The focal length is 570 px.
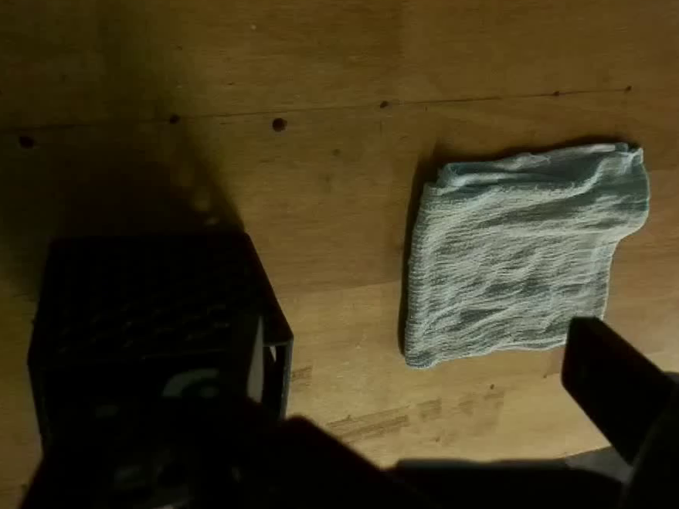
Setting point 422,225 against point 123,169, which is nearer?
point 123,169

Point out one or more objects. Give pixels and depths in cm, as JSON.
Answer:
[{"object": "box", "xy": [151, 300], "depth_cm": 31.5}]

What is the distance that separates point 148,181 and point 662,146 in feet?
1.442

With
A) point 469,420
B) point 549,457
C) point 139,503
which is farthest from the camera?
point 549,457

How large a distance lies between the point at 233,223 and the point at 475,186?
0.632 feet

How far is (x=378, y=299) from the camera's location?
0.495 m

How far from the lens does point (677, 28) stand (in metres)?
0.461

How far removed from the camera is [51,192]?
1.176 feet

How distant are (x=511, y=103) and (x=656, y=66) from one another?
132 mm

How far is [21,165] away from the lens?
34.5 cm

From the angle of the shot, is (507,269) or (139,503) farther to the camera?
(507,269)

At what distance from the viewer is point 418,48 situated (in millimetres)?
397

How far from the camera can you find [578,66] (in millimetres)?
448

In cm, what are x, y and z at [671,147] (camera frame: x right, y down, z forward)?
(29.5, -9.6, 52.2)

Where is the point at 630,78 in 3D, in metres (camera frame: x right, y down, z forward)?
(0.233, -0.142, 0.470)

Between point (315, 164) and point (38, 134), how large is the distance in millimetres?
183

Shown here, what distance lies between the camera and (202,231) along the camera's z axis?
0.408 meters

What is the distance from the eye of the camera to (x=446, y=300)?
0.505 metres
